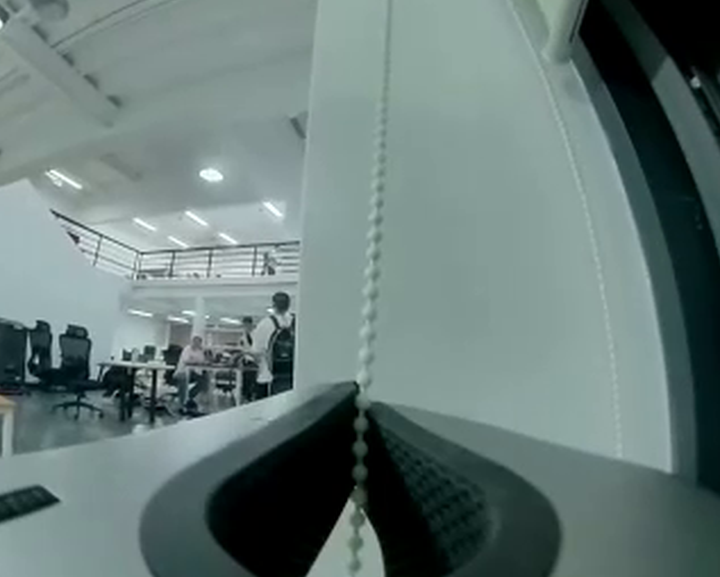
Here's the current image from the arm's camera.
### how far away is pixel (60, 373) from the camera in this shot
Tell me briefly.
The z-distance from the camera to pixel (60, 373) is 321 centimeters.

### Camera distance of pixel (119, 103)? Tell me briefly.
The estimated depth of pixel (119, 103) from the camera is 174 centimeters.

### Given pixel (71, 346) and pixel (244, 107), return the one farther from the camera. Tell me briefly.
Checking pixel (71, 346) against pixel (244, 107), the farther from the camera turns out to be pixel (71, 346).

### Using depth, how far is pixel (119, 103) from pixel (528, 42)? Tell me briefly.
The actual distance between pixel (119, 103) and pixel (528, 42) is close to 247 centimeters.

